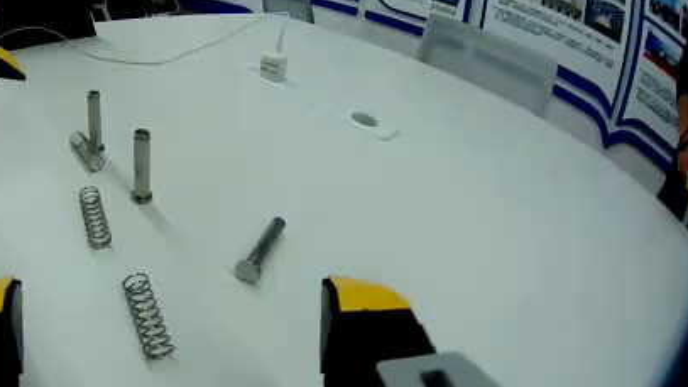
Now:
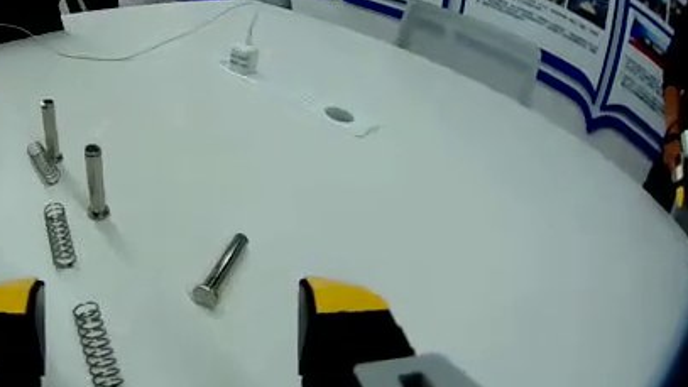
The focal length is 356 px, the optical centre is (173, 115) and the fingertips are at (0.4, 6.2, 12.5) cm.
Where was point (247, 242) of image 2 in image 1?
[284, 226]
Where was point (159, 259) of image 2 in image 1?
[201, 239]
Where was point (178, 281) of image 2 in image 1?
[219, 259]
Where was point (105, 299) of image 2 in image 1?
[149, 274]
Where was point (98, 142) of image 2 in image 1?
[146, 128]
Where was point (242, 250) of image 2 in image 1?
[280, 233]
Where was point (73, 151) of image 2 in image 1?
[114, 142]
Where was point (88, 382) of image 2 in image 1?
[138, 351]
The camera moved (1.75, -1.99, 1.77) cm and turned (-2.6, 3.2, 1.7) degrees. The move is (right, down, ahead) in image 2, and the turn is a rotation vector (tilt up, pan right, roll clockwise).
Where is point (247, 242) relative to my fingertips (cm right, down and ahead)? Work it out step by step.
In image 1: (284, 226)
Lens distortion: small
Without the rotation = (284, 226) rotated by (2.6, -3.2, -1.7) degrees = (264, 204)
Parallax in y = 204 − 242 = -38 px
Pixels from centre = 204 − 115 = 89 px
Depth = (focal length × move down − pixels from centre × move ahead) / parallax = (356 × (-1.99) − 89 × 1.77) / (-38) = (-708.44 − 157.53) / (-38) = -865.97 / (-38) = 22.8 cm
Right of the camera ≈ 5.1 cm
Down from the camera ≈ 8.7 cm
From the fingertips = (right, down, depth) − fingertips = (5.1, 8.7, 22.8) − (0.4, 6.2, 12.5) = (4.7, 2.5, 10.3) cm
If I closed now, would that point be between the fingertips? no
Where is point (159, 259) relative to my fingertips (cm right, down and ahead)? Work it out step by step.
In image 1: (201, 239)
Lens distortion: small
Without the rotation = (201, 239) rotated by (2.6, -3.2, -1.7) degrees = (184, 220)
Parallax in y = 220 − 259 = -39 px
Pixels from centre = 220 − 115 = 105 px
Depth = (focal length × move down − pixels from centre × move ahead) / parallax = (356 × (-1.99) − 105 × 1.77) / (-39) = (-708.44 − 185.85) / (-39) = -894.29 / (-39) = 22.9 cm
Right of the camera ≈ -0.9 cm
Down from the camera ≈ 9.8 cm
From the fingertips = (right, down, depth) − fingertips = (-0.9, 9.8, 22.9) − (0.4, 6.2, 12.5) = (-1.3, 3.6, 10.4) cm
If I closed now, would that point be between the fingertips? no
